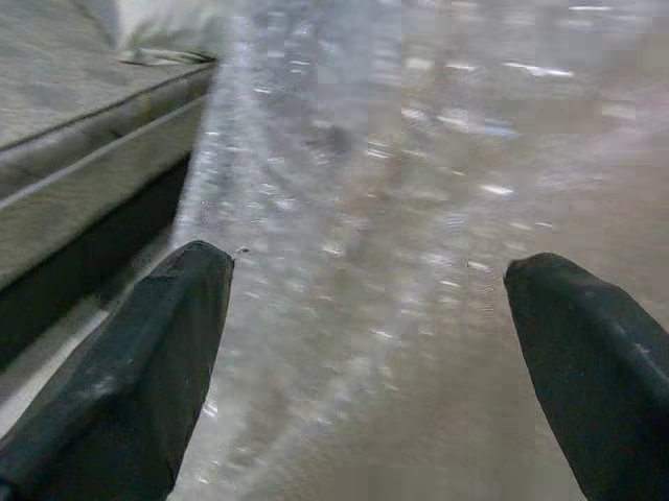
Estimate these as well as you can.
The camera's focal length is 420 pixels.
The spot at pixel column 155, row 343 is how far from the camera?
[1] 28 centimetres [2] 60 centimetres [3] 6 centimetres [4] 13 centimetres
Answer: [3]
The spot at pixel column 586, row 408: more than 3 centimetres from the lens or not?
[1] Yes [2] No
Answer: [1]
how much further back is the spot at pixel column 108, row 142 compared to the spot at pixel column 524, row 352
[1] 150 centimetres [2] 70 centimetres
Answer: [2]
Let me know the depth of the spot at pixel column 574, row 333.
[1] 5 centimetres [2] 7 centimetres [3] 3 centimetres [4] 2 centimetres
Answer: [2]
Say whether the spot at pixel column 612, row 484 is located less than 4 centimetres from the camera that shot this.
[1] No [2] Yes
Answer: [1]
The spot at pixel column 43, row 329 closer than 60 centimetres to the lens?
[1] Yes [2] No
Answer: [2]
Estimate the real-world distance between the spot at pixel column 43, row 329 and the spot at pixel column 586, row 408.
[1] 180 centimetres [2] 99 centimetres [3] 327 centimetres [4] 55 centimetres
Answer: [2]
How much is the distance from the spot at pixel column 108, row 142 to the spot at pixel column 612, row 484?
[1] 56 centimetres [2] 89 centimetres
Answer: [2]
